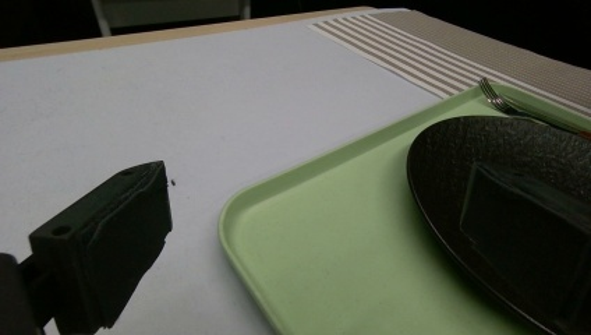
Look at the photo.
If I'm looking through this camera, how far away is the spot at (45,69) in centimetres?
about 31.5 centimeters
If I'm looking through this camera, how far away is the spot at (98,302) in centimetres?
about 6.0 centimeters
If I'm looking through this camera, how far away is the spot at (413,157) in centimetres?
about 23.3 centimeters
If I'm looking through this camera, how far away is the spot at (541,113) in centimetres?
about 32.9 centimeters
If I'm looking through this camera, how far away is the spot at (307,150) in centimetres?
about 25.6 centimeters
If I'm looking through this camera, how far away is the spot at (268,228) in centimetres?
about 19.2 centimeters
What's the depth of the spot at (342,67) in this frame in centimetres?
about 38.5 centimeters
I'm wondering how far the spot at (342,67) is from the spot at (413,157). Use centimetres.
about 19.5 centimeters
